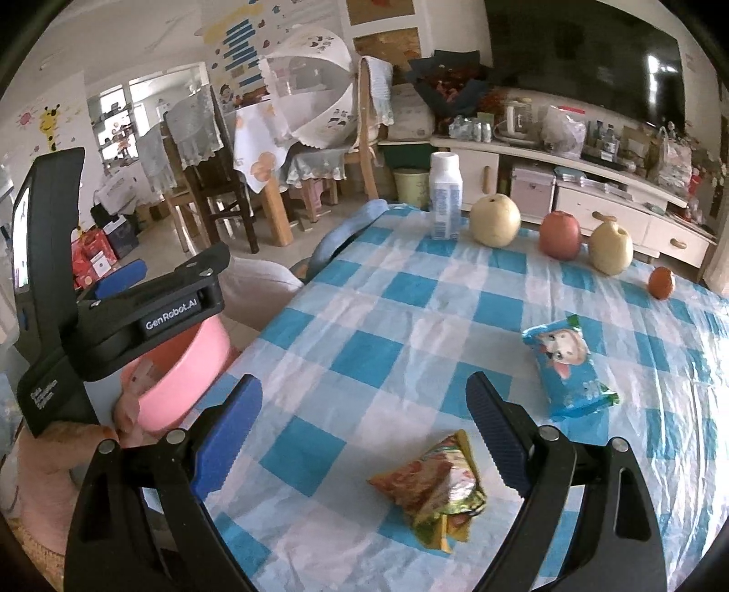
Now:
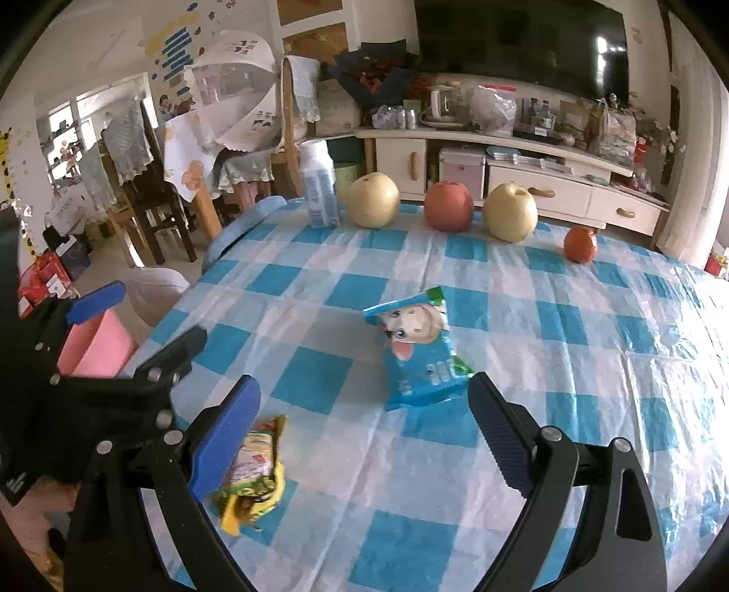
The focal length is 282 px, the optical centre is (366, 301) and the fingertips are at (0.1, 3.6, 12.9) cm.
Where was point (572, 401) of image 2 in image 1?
[661, 417]
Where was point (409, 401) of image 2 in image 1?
[568, 414]
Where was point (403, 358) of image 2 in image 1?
[564, 377]
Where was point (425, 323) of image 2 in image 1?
[574, 347]
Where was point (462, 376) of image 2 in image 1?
[605, 393]
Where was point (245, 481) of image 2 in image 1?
[461, 498]
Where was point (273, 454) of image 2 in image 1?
[471, 469]
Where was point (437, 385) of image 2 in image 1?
[590, 400]
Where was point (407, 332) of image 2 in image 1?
[563, 354]
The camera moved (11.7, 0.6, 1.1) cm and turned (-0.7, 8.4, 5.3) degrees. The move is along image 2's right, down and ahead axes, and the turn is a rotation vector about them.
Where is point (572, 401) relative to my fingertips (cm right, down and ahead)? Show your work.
Same point in image 1: (661, 417)
Lens distortion: too large to triangulate
Depth ≈ 17.5 cm
Right of the camera ≈ 16.9 cm
Down from the camera ≈ 8.3 cm
From the fingertips = (right, down, depth) - fingertips = (16.9, 8.3, 17.5) - (0.1, 3.6, 12.9) = (16.8, 4.7, 4.6) cm
Would closing now pinch that exact spot? no
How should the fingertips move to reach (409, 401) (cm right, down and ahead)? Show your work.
Same point in image 1: (568, 414)
Lens distortion: too large to triangulate
Depth ≈ 18.3 cm
Right of the camera ≈ 2.9 cm
Down from the camera ≈ 6.9 cm
From the fingertips = (right, down, depth) - fingertips = (2.9, 6.9, 18.3) - (0.1, 3.6, 12.9) = (2.8, 3.3, 5.4) cm
Would closing now pinch that exact spot? no
